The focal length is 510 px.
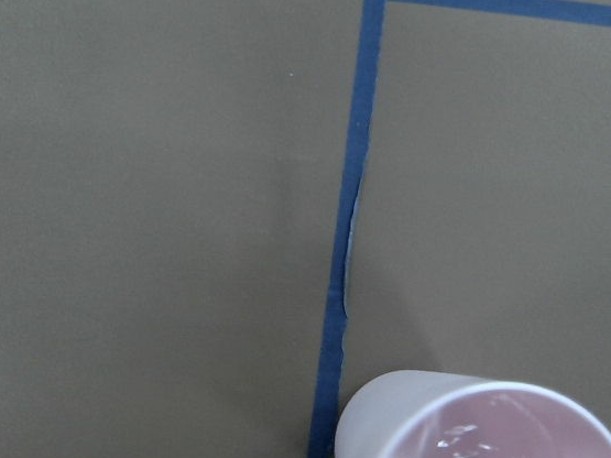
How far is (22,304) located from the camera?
8.59 inches

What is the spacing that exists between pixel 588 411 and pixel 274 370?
13.1 cm

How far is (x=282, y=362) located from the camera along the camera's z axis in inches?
8.37

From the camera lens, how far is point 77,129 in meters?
0.226

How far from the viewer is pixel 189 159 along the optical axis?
8.79 inches

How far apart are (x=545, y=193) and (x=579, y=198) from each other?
0.049ft

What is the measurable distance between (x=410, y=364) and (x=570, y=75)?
5.71 inches

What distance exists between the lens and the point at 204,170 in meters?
0.223

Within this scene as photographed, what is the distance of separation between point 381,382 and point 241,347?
0.059 meters

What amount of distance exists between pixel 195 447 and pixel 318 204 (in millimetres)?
113

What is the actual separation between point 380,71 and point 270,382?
0.466 feet

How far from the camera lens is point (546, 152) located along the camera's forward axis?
8.64 inches

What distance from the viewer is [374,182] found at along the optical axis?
220mm

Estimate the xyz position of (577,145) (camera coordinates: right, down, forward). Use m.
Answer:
(0.118, -0.036, 0.220)

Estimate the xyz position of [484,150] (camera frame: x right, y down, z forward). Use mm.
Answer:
(78, -34, 220)

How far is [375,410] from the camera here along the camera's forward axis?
190mm

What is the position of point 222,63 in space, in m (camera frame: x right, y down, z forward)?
(-0.036, -0.073, 0.228)

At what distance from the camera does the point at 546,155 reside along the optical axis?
0.720 ft
